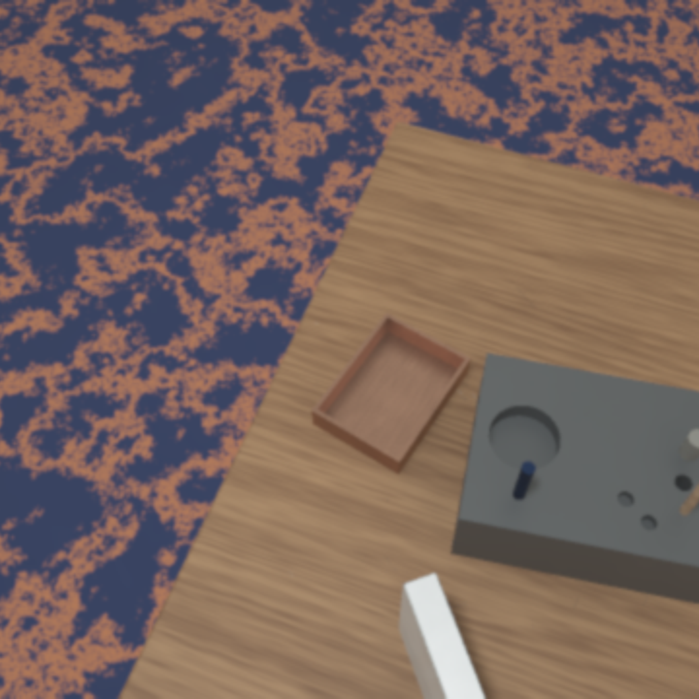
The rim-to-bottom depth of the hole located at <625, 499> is 0.6 cm.
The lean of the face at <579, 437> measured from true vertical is 90°.
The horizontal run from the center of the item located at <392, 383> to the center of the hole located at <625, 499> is 16.0 cm.
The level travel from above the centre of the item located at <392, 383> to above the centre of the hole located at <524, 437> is 9.5 cm.
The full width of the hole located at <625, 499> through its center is 0.9 cm.
